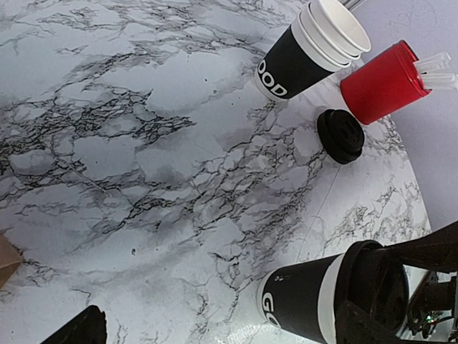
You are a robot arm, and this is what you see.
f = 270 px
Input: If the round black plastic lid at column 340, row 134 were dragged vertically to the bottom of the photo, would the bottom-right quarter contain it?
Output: Yes
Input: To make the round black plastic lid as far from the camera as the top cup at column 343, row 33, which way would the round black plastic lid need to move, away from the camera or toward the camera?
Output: Toward the camera
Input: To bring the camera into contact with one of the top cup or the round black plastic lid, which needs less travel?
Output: The top cup
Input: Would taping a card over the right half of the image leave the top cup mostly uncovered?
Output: No
